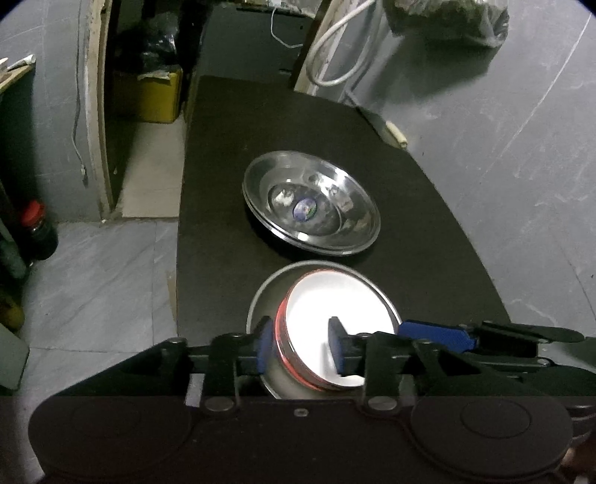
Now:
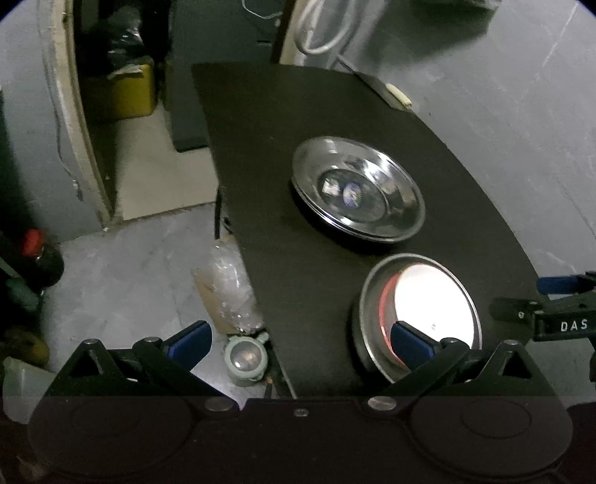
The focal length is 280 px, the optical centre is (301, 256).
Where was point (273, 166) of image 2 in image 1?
[237, 171]
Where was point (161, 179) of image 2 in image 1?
[166, 185]
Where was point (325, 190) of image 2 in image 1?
[275, 201]
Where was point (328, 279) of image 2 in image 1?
[253, 278]
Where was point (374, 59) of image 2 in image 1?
[381, 97]
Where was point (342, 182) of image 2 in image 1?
[299, 197]
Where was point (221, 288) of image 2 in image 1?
hidden
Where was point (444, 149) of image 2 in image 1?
[431, 187]
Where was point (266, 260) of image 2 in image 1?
[198, 248]
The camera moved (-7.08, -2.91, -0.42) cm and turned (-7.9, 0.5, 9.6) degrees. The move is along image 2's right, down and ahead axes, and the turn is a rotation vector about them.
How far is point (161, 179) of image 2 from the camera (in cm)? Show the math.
Same point in image 1: (166, 185)
Lens distortion: too large to triangulate
Depth ≈ 119.5 cm
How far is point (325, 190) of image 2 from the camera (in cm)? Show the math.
Same point in image 1: (275, 201)
Lens distortion: small
Without the rotation = (275, 201) rotated by (7.9, -0.5, -9.6) degrees = (259, 165)
Parallax in x = 259 − 325 = -66 px
Pixels from centre = 259 − 301 = -42 px
Depth = (focal length × move right − pixels from centre × move ahead) / parallax = (280 × (-7.08) − (-42) × (-0.42)) / (-66) = (-1982.4 − 17.64) / (-66) = -2000.04 / (-66) = 30.3 cm
